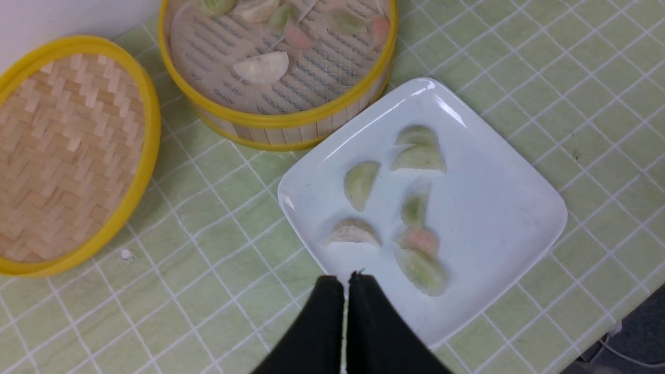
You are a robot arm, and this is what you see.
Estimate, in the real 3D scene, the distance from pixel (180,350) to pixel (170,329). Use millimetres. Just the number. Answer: 23
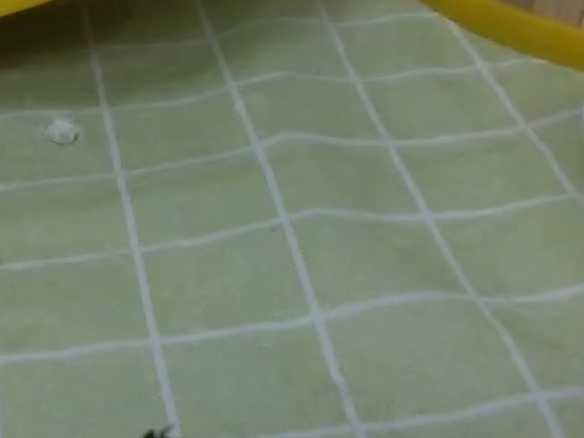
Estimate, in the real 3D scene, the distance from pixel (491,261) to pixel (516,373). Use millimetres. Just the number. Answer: 47
